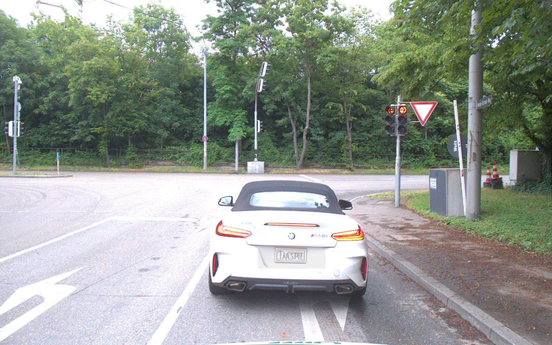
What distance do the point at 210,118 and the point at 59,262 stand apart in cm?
3404

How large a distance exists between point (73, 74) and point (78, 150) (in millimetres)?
7654

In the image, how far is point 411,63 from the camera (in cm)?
1636

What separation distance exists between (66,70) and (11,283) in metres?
34.2

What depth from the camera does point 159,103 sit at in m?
46.1

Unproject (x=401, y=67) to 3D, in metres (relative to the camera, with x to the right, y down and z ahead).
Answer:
(4.35, -3.49, 16.65)

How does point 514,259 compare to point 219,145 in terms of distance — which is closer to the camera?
point 514,259

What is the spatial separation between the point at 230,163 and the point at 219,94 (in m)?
5.77

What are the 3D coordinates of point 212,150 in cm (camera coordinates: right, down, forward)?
(-600, -160, 4097)

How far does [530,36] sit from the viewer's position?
605 centimetres

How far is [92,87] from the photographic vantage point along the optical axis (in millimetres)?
36229

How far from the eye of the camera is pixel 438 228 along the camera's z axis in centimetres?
1064

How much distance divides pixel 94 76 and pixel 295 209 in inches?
1382

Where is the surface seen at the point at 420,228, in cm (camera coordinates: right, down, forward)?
(328, 130, 1085)

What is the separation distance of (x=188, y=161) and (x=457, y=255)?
1378 inches

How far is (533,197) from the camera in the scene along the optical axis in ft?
49.7

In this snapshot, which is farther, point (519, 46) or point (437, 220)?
point (437, 220)

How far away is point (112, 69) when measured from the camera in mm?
38091

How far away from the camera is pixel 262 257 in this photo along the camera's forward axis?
4801 millimetres

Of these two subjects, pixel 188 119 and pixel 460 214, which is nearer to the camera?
pixel 460 214

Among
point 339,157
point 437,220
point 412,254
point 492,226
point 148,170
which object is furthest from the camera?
point 339,157

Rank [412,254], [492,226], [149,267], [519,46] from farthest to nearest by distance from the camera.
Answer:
[492,226] → [412,254] → [149,267] → [519,46]

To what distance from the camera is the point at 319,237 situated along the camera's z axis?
4766 millimetres
